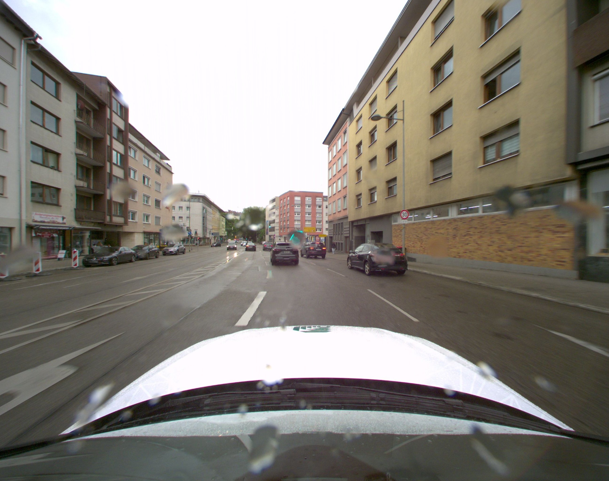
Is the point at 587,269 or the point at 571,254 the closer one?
the point at 587,269

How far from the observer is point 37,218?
1713 centimetres

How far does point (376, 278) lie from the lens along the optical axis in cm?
929

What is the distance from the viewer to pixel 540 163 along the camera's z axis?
8.21m

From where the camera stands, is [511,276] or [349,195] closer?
[511,276]

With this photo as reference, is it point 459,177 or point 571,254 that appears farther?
point 459,177

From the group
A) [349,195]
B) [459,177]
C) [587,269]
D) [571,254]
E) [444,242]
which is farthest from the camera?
[349,195]

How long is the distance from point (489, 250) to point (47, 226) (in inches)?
1166

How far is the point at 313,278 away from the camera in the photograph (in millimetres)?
9425

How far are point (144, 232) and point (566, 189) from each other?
4231cm

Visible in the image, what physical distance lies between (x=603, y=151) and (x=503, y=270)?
511 cm

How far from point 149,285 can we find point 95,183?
77.8ft

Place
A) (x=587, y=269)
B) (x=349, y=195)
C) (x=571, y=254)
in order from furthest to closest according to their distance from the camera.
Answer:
(x=349, y=195) > (x=571, y=254) > (x=587, y=269)

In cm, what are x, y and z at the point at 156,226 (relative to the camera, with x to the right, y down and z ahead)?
(-2519, -211, 3760)

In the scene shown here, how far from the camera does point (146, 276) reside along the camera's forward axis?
10.7 m

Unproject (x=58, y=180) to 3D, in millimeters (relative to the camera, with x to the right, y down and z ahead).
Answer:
(-20896, -4858, 19032)

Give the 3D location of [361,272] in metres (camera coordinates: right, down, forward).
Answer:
(2.56, 1.63, 11.16)

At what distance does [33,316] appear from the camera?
492 cm

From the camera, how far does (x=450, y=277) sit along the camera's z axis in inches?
353

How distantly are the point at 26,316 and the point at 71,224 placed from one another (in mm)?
21768

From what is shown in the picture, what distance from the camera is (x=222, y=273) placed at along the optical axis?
11463 mm

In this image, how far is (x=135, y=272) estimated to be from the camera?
12.7 meters

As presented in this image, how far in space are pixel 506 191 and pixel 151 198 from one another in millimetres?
42615
